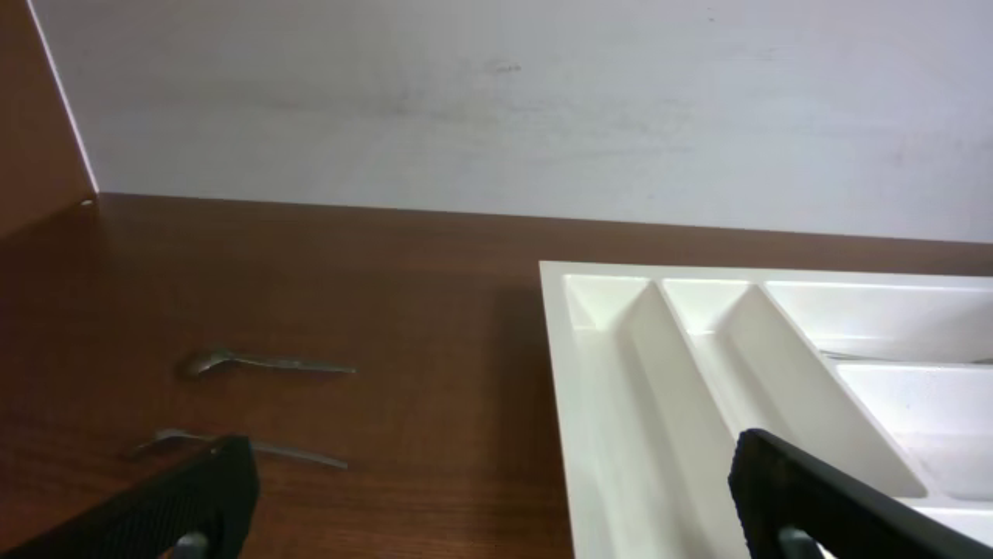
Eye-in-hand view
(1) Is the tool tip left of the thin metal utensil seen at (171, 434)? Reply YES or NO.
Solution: NO.
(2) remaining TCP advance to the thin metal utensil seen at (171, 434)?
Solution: Around 16.6 cm forward.
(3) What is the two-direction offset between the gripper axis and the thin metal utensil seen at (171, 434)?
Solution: The gripper should go 20.3 cm left and 15.0 cm down.
